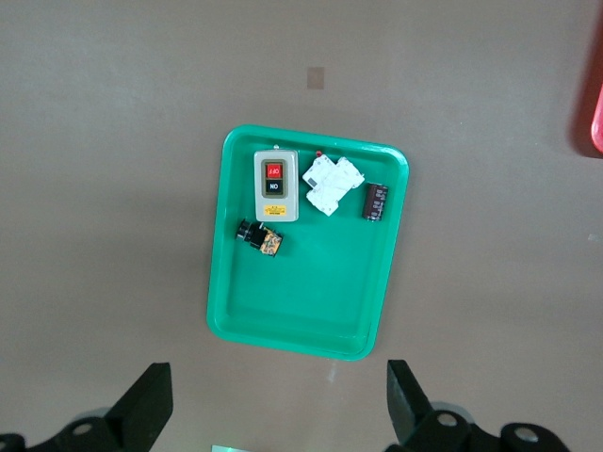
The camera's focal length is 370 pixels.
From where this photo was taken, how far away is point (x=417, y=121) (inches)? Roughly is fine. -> around 20in
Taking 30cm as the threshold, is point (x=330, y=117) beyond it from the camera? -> yes
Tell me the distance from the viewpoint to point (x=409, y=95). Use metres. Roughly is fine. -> around 0.51m
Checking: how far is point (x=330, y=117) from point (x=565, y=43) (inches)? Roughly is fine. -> around 13in
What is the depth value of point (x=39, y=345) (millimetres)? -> around 635mm
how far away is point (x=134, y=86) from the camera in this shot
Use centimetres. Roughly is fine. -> around 53cm
